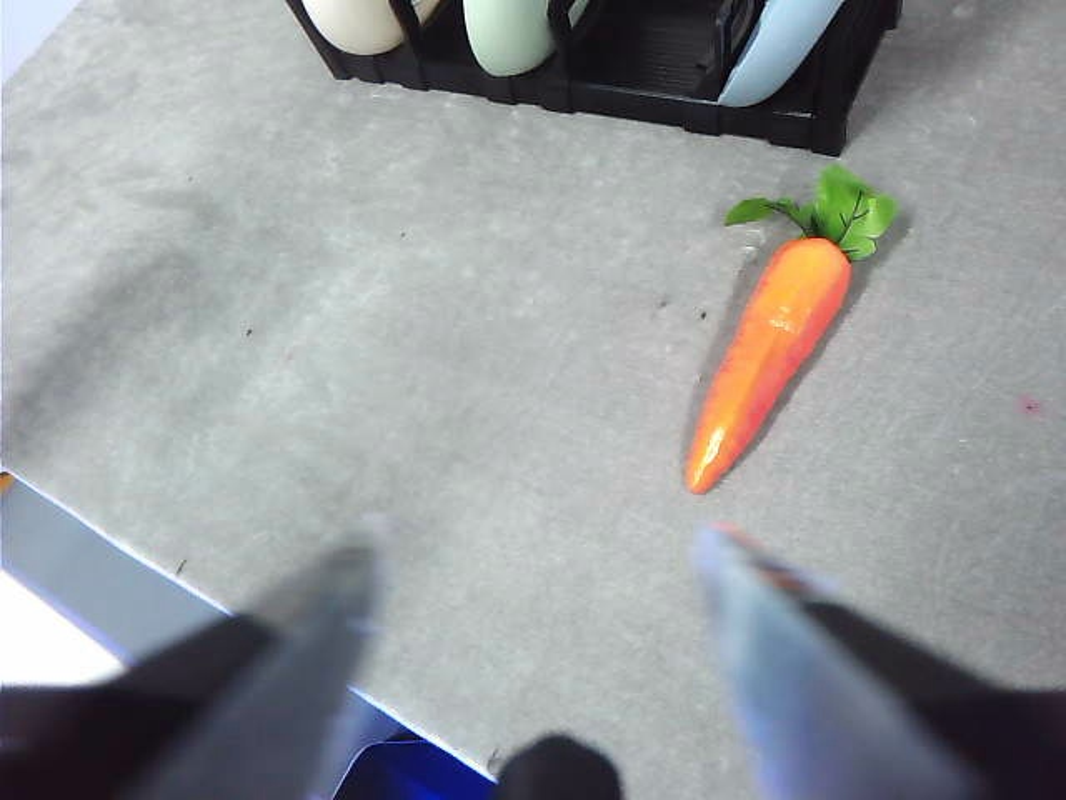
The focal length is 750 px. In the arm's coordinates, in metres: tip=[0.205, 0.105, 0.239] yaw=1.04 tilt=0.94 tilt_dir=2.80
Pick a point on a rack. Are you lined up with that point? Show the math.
Rack: pixel (668, 74)
Going straight down, the gripper lands at: (668, 726)
Offset right in the image ≈ 0.031 m
Offset up in the image ≈ 0.387 m
Image right, in the arm's axes = (cos(yaw), sin(yaw)) = (cos(1.04), sin(1.04)) = (0.506, 0.862)
Image up, in the arm's axes = (-sin(yaw), cos(yaw)) = (-0.862, 0.506)
Move = offset right × image right + offset up × image up = 0.031 × (0.506, 0.862) + 0.387 × (-0.862, 0.506) = (-0.318, 0.223) m
New position = tip + move = (0.205, 0.105) + (-0.318, 0.223) = (-0.113, 0.328) m
Distance to move = √((-0.318)² + 0.223²) = 0.388 m
Lined up (within 0.02 m)? 0.388 ≥ 0.02, so no
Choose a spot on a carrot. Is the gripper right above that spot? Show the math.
Carrot: pixel (765, 359)
Going straight down, the gripper lands at: (668, 726)
Offset right in the image ≈ 0.062 m
Offset up in the image ≈ 0.158 m
Image right, in the arm's axes = (cos(yaw), sin(yaw)) = (cos(1.04), sin(1.04)) = (0.506, 0.862)
Image up, in the arm's axes = (-sin(yaw), cos(yaw)) = (-0.862, 0.506)
Move = offset right × image right + offset up × image up = 0.062 × (0.506, 0.862) + 0.158 × (-0.862, 0.506) = (-0.105, 0.133) m
New position = tip + move = (0.205, 0.105) + (-0.105, 0.133) = (0.100, 0.238) m
Distance to move = √((-0.105)² + 0.133²) = 0.169 m
Lined up (within 0.02 m)? 0.169 ≥ 0.02, so no
